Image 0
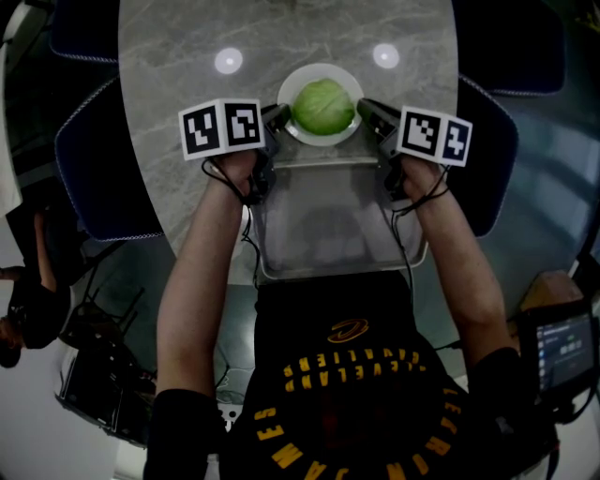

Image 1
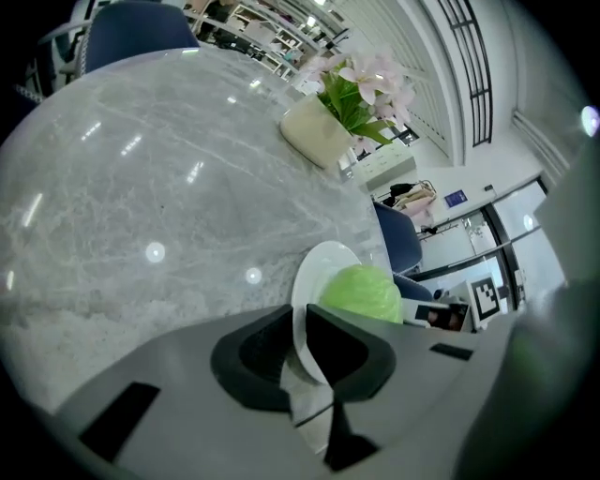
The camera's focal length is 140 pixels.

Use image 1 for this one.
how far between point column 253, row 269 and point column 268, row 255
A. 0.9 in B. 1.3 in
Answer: A. 0.9 in
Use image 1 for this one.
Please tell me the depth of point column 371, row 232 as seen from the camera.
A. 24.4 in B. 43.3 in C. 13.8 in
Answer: C. 13.8 in
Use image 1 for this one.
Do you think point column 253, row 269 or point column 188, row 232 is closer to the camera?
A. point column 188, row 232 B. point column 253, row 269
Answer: A. point column 188, row 232
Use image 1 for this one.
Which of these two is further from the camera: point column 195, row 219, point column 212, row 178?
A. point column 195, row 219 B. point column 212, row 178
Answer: B. point column 212, row 178
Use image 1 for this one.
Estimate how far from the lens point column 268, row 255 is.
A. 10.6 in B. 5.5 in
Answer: B. 5.5 in
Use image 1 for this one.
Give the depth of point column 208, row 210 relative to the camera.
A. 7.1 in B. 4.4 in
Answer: B. 4.4 in
